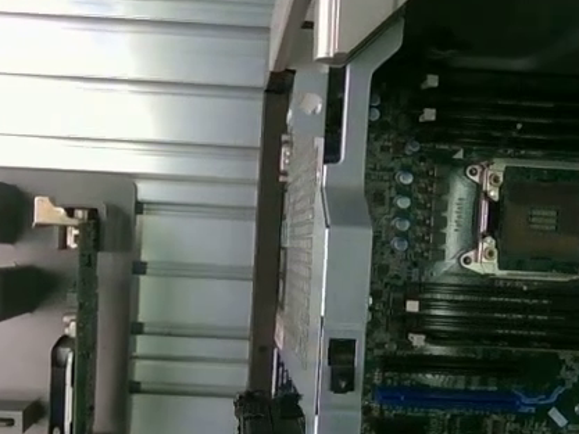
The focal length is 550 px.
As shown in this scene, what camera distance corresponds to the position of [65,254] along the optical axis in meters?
0.34

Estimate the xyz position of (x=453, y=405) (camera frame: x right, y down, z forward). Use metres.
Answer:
(0.103, 0.119, 0.346)

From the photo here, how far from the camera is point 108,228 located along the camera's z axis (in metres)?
0.34

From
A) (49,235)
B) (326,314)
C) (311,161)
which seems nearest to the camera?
(326,314)

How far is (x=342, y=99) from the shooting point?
21.3cm

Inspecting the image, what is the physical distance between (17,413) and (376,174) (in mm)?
264

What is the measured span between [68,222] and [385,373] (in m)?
0.22

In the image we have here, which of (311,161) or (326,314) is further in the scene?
(311,161)

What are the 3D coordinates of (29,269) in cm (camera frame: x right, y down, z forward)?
(-16.4, 3.3, 32.9)

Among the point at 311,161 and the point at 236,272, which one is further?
the point at 236,272

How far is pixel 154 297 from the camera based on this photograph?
1.143 feet

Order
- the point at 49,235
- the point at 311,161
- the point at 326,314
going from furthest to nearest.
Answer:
the point at 49,235, the point at 311,161, the point at 326,314

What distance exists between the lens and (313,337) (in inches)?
8.15

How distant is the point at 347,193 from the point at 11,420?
249 millimetres

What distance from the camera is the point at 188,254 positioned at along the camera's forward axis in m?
0.35

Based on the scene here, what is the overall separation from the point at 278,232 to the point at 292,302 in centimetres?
8.1

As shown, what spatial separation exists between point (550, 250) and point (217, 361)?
223 millimetres

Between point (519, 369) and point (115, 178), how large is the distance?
11.13 inches

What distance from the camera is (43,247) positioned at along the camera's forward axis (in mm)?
338

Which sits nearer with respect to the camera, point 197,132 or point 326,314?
point 326,314

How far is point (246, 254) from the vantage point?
1.163ft

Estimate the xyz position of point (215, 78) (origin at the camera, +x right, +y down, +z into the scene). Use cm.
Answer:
(-4.8, -8.9, 35.7)

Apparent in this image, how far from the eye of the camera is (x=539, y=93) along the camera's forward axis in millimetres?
361
